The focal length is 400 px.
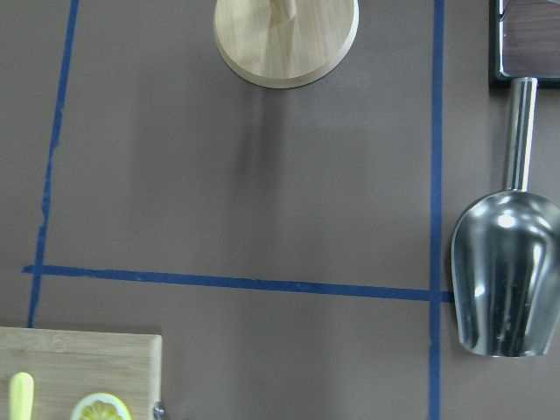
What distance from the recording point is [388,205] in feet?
1.286

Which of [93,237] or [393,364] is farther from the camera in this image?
[93,237]

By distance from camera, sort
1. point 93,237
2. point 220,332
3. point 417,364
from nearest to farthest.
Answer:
point 417,364
point 220,332
point 93,237

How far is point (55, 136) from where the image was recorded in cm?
44.5

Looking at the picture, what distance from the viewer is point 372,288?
0.384m

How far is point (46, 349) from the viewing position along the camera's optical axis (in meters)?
0.398

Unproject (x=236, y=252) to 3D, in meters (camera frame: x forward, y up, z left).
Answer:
(0.404, -0.044, 0.044)

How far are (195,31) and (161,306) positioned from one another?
0.969ft

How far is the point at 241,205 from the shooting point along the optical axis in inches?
16.13

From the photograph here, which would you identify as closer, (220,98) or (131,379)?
(131,379)

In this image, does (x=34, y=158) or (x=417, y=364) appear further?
(x=34, y=158)

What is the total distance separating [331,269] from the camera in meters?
0.391

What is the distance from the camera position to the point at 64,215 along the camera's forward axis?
43.2cm

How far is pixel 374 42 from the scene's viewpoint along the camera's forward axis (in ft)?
1.360

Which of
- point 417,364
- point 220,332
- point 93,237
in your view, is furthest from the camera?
point 93,237

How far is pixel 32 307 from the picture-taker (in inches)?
16.64

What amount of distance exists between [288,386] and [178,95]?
31.5 cm

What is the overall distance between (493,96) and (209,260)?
1.055 ft

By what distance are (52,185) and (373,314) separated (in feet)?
1.187

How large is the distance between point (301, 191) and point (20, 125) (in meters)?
0.325

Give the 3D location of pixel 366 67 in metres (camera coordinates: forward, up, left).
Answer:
(0.412, 0.144, -0.087)

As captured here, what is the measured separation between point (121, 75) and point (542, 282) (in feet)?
1.504

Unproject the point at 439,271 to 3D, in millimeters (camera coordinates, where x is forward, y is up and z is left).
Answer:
(378, -59, -148)
